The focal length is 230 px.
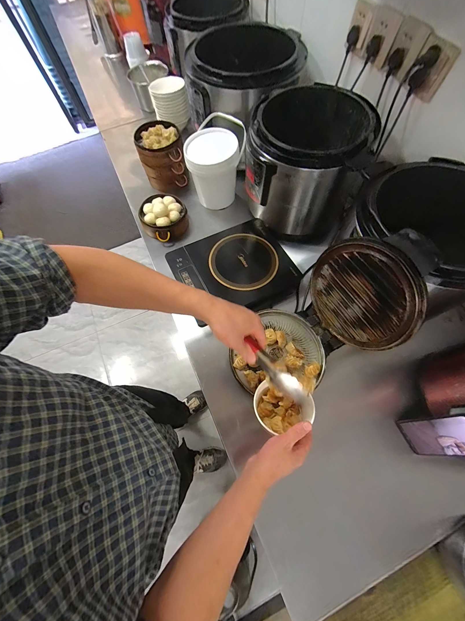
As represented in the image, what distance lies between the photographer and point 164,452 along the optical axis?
0.331 metres

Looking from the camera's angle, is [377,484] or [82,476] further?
[377,484]

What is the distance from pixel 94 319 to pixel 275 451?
1.516 meters

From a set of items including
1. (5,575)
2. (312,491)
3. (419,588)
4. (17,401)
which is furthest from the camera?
(312,491)

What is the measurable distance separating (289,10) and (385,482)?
1642 mm

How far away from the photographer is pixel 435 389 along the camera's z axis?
0.543 metres

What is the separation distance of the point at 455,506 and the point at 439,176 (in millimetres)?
776

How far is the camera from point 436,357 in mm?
618

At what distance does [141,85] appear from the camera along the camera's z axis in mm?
1111

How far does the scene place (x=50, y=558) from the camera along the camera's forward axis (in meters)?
0.186

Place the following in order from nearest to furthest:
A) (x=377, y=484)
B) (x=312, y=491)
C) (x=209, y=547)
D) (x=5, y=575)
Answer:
(x=5, y=575) → (x=209, y=547) → (x=377, y=484) → (x=312, y=491)

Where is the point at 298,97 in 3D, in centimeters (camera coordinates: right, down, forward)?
(18.9, -61.0, 68.3)

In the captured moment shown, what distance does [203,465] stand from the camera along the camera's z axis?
1.126 metres

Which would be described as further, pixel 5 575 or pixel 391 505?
pixel 391 505

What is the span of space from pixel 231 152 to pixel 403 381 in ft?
2.893

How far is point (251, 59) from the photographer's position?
1004 mm

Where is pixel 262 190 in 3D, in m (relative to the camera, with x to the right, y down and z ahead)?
(0.090, -0.361, 0.707)

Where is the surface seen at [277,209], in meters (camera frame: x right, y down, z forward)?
(0.142, -0.314, 0.731)

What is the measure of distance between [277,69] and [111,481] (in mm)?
1124

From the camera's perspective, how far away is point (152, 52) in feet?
4.761

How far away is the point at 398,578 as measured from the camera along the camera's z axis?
493 millimetres

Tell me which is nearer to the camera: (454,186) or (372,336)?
(372,336)

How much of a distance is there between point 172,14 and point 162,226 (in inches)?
35.76
